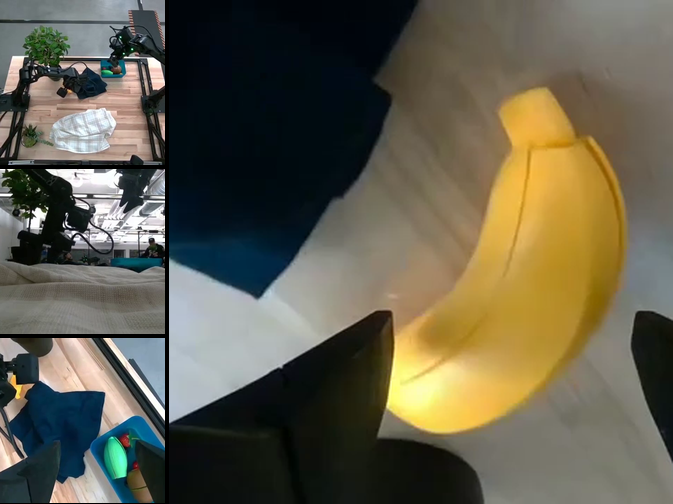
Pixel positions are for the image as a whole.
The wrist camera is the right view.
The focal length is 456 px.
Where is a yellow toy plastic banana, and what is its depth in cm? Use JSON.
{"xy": [519, 280], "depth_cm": 9.3}
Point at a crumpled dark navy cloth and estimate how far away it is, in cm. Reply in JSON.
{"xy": [184, 126], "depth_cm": 6.3}
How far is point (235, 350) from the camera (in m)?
0.151
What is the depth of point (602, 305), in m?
0.097
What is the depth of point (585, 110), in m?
0.105
